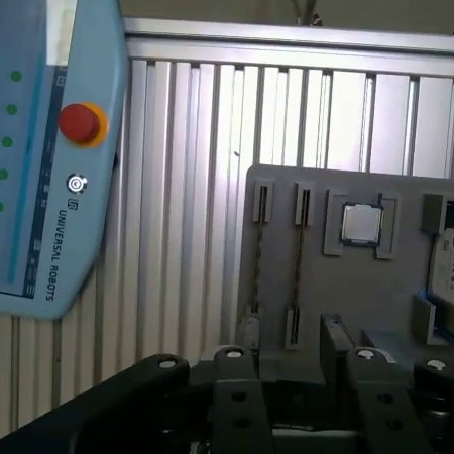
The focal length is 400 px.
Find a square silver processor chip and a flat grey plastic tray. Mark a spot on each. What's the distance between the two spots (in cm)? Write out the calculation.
Square silver processor chip: pixel (362, 225), depth ≈ 34.7 cm
Flat grey plastic tray: pixel (352, 293), depth ≈ 36.2 cm
Difference across the image ≈ 6.2 cm
Depth difference = 36.2 − 34.7 = 1.5 cm
Total distance = √(difference across the image² + depth difference²) = √(6.2² + 1.5²) = 6.4 cm
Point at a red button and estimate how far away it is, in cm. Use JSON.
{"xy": [80, 123], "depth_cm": 30.7}
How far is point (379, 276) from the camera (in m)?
0.361
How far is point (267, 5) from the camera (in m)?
1.061
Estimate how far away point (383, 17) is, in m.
1.049
